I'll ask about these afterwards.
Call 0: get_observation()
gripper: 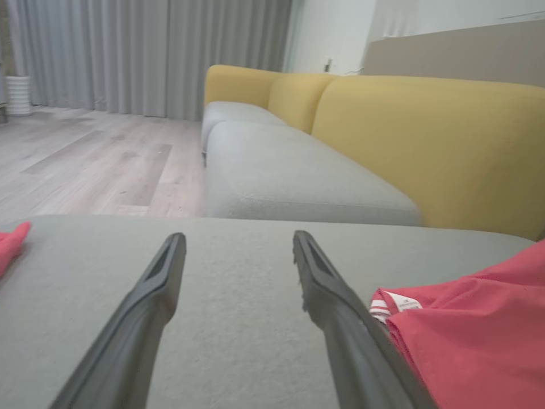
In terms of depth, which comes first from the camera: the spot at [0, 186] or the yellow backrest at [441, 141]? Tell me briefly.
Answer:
The yellow backrest at [441, 141] is in front.
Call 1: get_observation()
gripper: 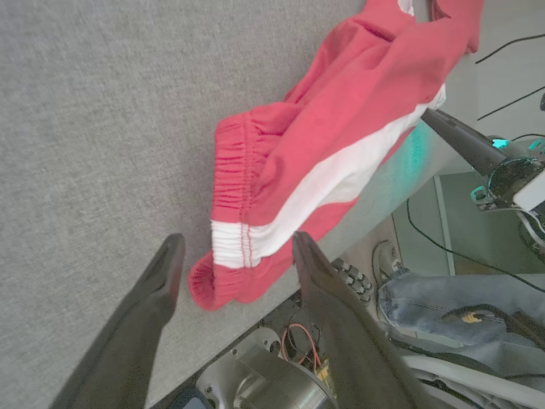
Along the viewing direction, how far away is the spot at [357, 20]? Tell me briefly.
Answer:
6.3 inches from the camera.
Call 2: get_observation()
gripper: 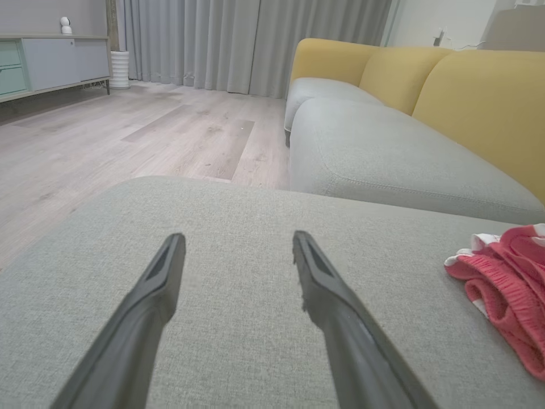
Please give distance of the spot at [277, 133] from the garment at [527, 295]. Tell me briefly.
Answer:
About 81.5 inches apart.
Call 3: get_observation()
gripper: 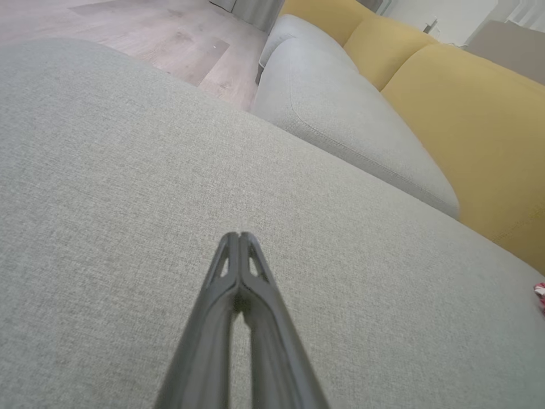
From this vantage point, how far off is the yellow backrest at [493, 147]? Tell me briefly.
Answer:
Its depth is about 33.5 inches.
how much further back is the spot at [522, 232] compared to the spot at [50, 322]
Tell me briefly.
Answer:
23.7 inches more distance.
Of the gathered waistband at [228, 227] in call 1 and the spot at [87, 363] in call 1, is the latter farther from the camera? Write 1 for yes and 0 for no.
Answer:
0
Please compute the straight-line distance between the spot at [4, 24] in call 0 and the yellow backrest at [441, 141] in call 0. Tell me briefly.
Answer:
They're about 142.2 inches apart.
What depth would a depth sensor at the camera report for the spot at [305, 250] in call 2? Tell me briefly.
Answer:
I'd say 3.7 inches.
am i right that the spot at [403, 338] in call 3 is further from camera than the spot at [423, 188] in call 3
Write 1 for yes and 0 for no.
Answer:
0
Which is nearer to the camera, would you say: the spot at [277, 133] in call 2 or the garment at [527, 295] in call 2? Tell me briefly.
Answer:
The closer one is the garment at [527, 295] in call 2.
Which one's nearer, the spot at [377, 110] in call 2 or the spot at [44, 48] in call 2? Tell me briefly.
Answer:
That would be the spot at [377, 110] in call 2.
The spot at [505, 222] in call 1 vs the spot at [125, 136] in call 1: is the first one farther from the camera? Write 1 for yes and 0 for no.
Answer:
1
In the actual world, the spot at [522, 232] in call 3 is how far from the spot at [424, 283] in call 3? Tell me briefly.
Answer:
24.4 inches or so.
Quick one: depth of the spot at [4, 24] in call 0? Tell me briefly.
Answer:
88.3 inches.
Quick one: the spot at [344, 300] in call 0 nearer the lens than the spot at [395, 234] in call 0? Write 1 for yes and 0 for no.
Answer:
1
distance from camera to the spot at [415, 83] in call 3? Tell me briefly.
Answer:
The depth is 53.7 inches.
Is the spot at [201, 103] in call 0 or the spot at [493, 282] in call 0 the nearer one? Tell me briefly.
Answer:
Closer: the spot at [493, 282] in call 0
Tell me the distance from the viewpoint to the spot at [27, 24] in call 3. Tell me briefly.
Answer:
Roughly 37.6 inches from the viewpoint.
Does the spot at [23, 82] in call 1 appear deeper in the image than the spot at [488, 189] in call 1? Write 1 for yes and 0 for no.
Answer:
0
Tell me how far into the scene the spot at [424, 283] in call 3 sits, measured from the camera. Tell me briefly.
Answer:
That's 11.5 inches.
